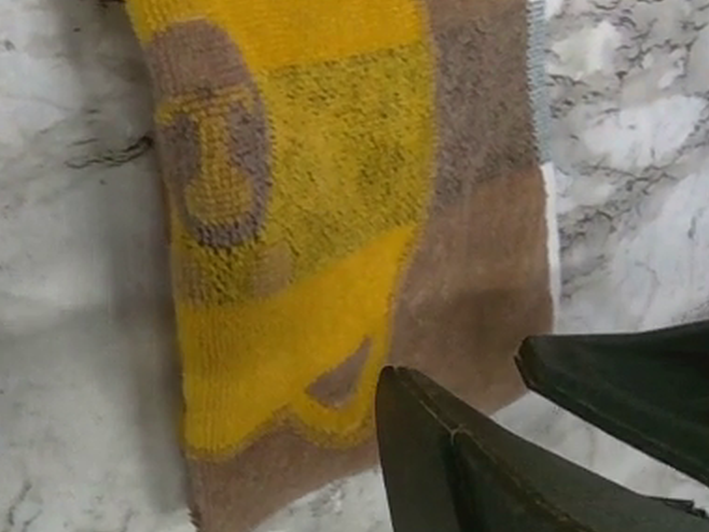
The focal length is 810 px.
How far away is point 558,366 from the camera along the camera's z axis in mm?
196

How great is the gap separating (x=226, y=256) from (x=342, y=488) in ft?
0.384

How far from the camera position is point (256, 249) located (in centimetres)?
17.3

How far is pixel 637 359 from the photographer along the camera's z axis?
0.670ft

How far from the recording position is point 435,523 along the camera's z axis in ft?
0.375

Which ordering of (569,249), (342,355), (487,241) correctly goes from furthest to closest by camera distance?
(569,249)
(487,241)
(342,355)

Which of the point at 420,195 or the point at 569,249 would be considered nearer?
the point at 420,195

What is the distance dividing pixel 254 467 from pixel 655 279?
8.47 inches

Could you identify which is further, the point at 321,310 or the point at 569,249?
the point at 569,249

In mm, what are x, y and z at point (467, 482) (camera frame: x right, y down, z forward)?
(13, 26, 101)

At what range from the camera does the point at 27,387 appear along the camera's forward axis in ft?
0.577

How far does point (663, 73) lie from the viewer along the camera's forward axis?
31.5 centimetres

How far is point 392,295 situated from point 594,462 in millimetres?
183

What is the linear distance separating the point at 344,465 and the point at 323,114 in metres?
0.100

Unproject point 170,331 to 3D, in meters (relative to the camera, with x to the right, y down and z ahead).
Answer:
(-0.046, 0.016, 0.199)

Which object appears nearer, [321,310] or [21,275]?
[21,275]

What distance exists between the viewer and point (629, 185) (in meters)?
0.321

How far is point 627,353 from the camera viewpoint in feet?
0.674

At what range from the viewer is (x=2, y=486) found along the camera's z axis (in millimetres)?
178

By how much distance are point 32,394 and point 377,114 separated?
0.352 ft

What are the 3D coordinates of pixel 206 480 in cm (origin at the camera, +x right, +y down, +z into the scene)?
(-3.7, 5.3, 19.5)

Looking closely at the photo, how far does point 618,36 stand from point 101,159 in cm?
19.3

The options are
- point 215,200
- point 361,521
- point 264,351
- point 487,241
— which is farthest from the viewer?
point 361,521
